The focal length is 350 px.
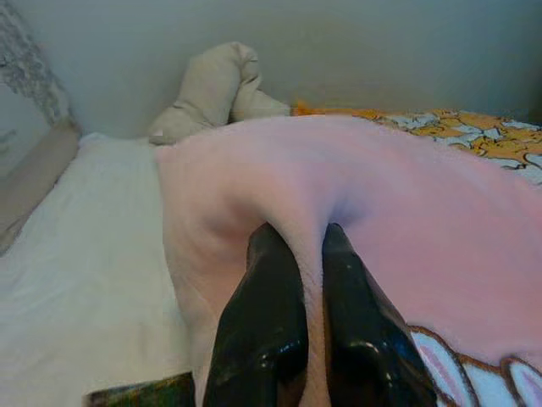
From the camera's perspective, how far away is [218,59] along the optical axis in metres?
1.070

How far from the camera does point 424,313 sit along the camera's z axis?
10.3 centimetres

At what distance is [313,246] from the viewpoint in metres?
0.072

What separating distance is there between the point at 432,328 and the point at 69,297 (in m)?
0.530

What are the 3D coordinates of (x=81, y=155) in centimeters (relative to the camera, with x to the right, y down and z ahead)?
(-57.6, -14.7, 104.0)

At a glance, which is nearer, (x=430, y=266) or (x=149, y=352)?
(x=430, y=266)

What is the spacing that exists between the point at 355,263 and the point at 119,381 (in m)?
0.395

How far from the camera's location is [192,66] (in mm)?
1110

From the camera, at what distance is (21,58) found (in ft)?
2.998

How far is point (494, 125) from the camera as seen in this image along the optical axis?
1138 mm

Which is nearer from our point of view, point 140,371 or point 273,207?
point 273,207

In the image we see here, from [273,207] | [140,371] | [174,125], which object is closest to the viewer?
[273,207]

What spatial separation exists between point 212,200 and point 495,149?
3.434 ft

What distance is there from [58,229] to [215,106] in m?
0.599

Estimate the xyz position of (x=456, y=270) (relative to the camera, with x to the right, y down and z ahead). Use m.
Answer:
(0.065, 0.023, 0.120)

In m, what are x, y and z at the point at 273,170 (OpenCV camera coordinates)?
(0.000, -0.009, 0.096)

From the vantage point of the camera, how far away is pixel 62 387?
0.367 meters

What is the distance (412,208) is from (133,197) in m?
0.754

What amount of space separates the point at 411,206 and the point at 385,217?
17 mm

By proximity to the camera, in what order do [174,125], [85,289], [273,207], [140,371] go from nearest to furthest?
[273,207], [140,371], [85,289], [174,125]

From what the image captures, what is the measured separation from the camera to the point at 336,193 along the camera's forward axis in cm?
10.9

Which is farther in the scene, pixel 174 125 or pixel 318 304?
pixel 174 125

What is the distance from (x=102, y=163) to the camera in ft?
3.187
